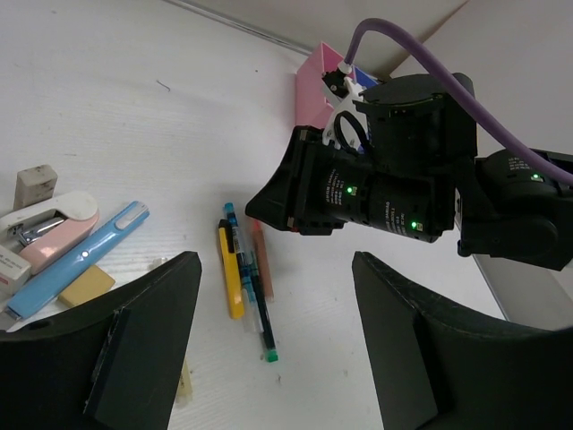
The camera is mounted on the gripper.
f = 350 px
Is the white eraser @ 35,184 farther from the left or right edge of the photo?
Right.
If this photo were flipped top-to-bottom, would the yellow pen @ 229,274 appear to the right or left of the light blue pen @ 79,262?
Right.
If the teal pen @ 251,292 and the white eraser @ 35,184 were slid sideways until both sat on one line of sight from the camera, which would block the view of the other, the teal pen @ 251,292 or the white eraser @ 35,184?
The white eraser.
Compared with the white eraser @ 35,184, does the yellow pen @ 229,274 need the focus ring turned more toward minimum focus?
No.
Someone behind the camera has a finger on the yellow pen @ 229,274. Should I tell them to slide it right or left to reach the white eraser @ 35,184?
Left.
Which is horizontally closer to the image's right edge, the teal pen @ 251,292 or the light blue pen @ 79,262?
The teal pen.
